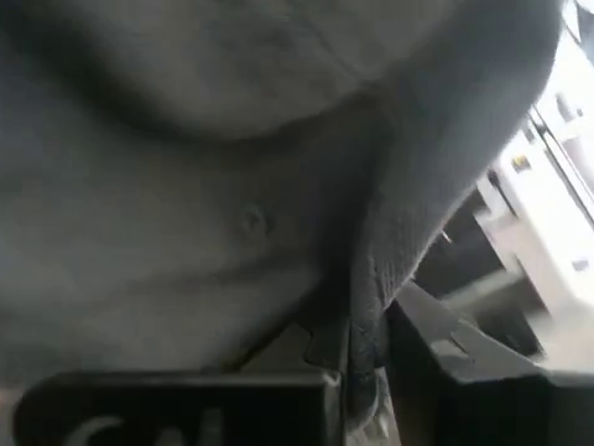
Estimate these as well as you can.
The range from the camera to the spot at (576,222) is 386 centimeters.
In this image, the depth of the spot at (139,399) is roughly 4 centimeters.
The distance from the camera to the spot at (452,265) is 408 centimeters.
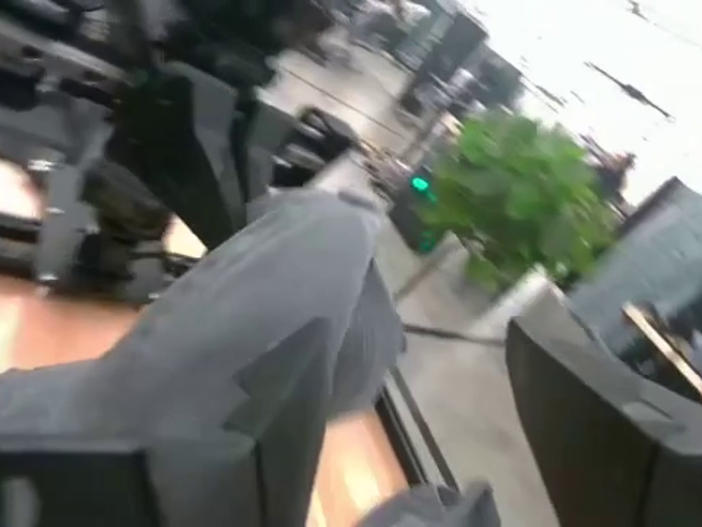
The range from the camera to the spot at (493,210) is 46 centimeters.
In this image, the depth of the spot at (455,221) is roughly 49 centimeters.
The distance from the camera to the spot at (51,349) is 46 centimeters.
